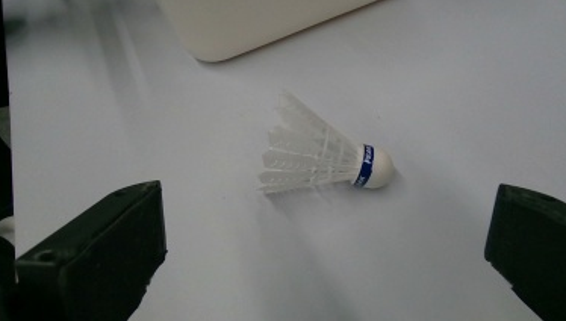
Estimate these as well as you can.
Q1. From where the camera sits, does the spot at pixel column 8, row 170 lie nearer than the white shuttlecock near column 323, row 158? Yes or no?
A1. No.

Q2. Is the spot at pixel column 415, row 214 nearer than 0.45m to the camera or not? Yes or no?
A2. Yes.

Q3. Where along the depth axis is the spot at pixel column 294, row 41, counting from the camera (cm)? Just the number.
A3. 30.9

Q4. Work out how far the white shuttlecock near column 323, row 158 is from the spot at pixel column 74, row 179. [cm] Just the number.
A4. 18.3

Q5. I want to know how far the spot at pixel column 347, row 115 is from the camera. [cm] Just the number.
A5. 24.8

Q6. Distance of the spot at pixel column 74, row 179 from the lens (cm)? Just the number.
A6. 24.2

